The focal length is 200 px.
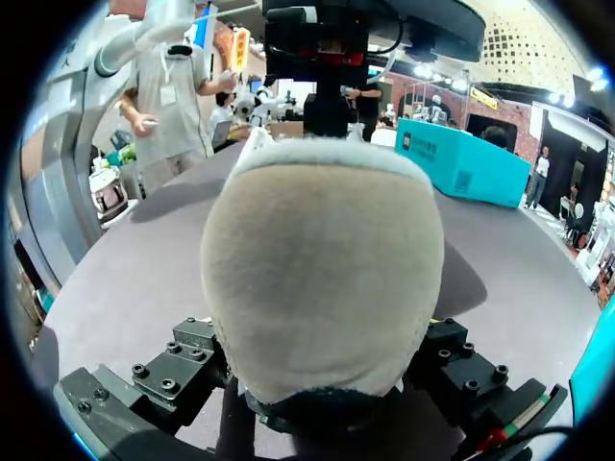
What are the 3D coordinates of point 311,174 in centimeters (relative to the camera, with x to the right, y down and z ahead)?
(-0.2, -1.5, 4.7)

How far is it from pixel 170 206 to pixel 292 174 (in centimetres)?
34.5

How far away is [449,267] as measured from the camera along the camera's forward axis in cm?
18.5

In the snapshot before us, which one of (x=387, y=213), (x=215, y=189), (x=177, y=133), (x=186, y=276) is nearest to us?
(x=387, y=213)

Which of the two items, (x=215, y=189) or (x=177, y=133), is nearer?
(x=215, y=189)

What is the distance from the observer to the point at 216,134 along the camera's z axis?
1.57m

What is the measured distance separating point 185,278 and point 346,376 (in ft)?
0.57

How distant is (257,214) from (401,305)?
0.144 feet

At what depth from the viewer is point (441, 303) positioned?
148 mm

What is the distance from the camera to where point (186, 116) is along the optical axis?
0.65m

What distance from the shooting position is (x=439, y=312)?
14.0 cm

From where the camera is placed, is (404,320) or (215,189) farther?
(215,189)

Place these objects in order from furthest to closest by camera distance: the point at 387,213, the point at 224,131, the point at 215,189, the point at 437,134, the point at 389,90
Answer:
the point at 389,90 → the point at 224,131 → the point at 437,134 → the point at 215,189 → the point at 387,213

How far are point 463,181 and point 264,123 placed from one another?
3.28m

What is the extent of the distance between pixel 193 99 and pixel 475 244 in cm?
115.7

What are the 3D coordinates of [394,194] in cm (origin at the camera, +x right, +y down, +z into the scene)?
(1.8, -1.1, 4.8)

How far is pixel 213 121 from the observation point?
2047 mm

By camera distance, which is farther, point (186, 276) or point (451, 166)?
point (451, 166)

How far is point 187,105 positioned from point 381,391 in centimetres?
109.1

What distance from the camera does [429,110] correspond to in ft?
11.50

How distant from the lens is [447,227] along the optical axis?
25.5cm

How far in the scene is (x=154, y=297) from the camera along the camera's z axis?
13.2 centimetres

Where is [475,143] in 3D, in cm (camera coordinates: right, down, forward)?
(30.7, -18.5, 28.5)
